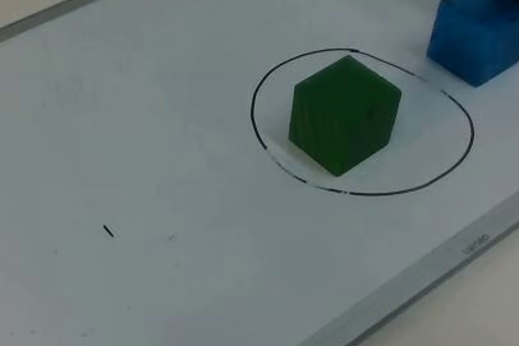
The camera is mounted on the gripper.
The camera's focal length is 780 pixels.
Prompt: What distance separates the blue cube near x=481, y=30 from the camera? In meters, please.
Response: ~0.56m.

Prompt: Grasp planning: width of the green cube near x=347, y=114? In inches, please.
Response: ~3in.

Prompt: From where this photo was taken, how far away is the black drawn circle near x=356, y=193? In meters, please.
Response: ~0.52m.

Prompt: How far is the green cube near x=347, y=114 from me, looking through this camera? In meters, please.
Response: ~0.50m.

